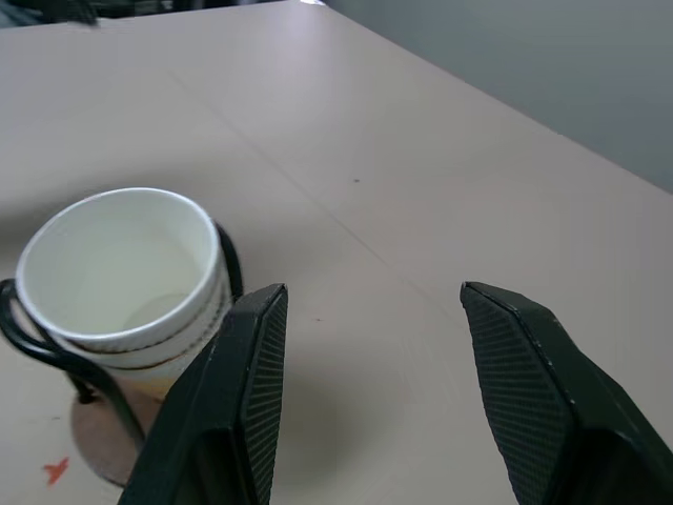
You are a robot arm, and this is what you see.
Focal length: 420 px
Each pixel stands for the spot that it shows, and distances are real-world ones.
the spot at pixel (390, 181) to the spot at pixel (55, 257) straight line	33.5 cm
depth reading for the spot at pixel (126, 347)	15.3 cm
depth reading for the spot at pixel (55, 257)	17.4 cm
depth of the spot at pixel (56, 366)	15.4 cm
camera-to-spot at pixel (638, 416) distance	6.0 cm
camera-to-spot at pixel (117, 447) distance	22.9 cm
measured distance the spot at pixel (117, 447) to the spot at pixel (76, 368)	9.9 cm
